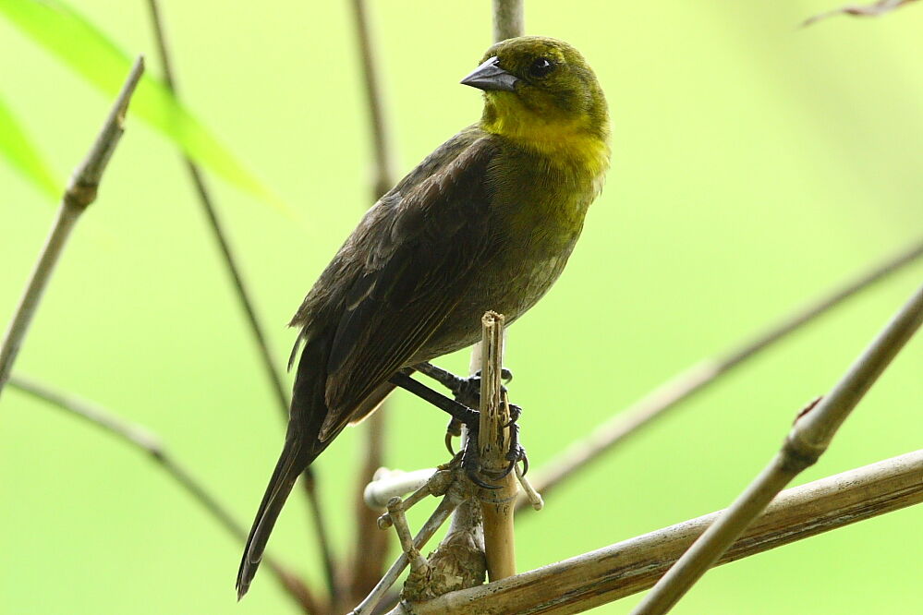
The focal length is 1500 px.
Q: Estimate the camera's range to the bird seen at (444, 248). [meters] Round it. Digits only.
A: 0.42
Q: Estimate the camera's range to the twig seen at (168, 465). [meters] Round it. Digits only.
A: 0.42
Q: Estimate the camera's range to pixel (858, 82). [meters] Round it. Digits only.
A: 0.30
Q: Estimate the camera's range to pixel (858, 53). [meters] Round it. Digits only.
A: 0.31
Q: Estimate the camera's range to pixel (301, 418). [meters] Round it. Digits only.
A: 0.42
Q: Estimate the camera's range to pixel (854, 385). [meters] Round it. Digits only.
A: 0.27
